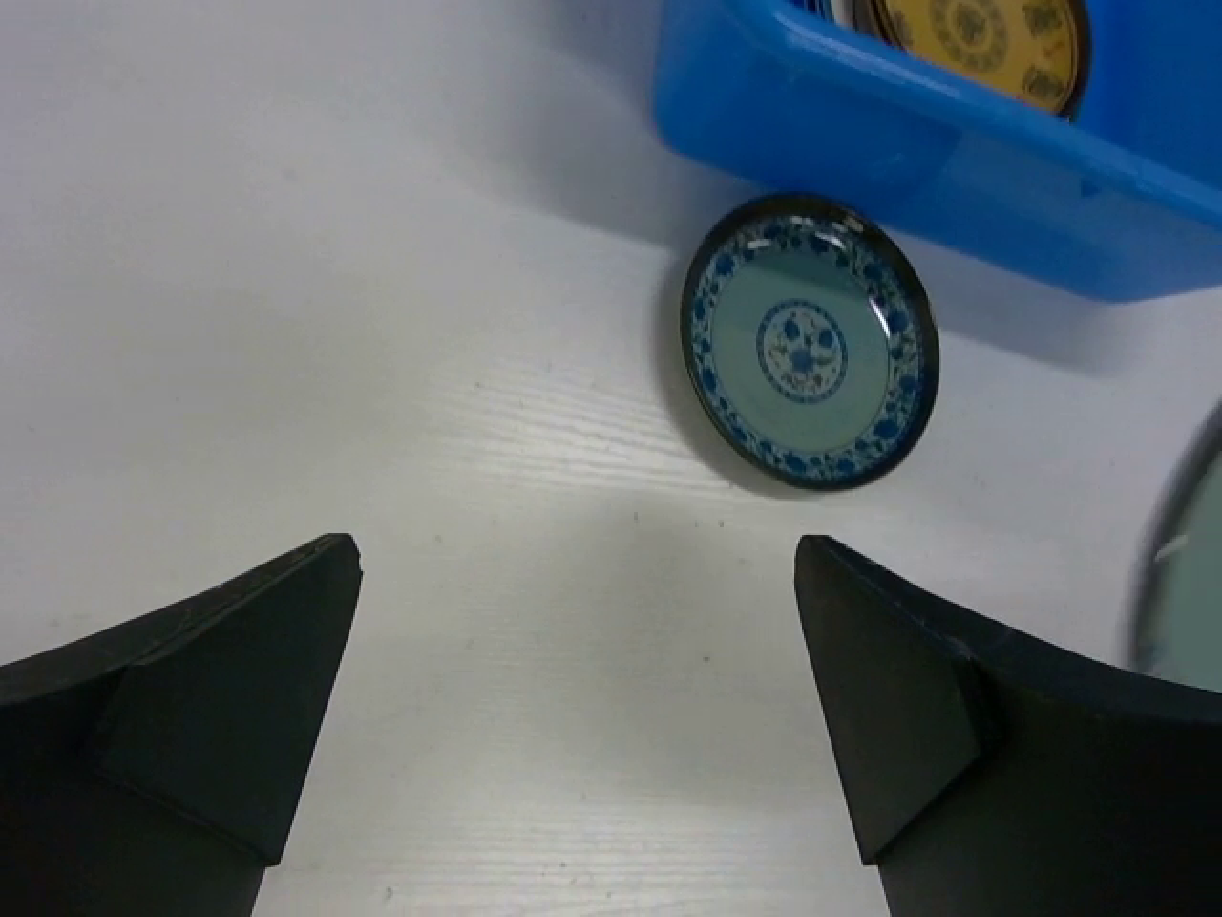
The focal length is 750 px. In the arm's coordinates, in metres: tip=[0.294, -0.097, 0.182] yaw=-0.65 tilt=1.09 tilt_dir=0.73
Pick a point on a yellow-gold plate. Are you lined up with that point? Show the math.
Yellow-gold plate: at (1024, 48)
Going straight down, the gripper lands at: (463, 575)
Gap right in the image ≈ 0.301 m
Gap up in the image ≈ 0.295 m
Image right, in the arm's axes = (cos(yaw), sin(yaw)) = (cos(-0.65), sin(-0.65)) = (0.796, -0.605)
Image up, in the arm's axes = (-sin(yaw), cos(yaw)) = (0.605, 0.796)
Move = gap right · image right + gap up · image up = 0.301 · (0.796, -0.605) + 0.295 · (0.605, 0.796) = (0.418, 0.053) m
New position = tip + move = (0.294, -0.097) + (0.418, 0.053) = (0.712, -0.044) m
Length of the move = √(0.418² + 0.053²) = 0.421 m
Lined up (within 0.02 m)? 0.421 ≥ 0.02, so no
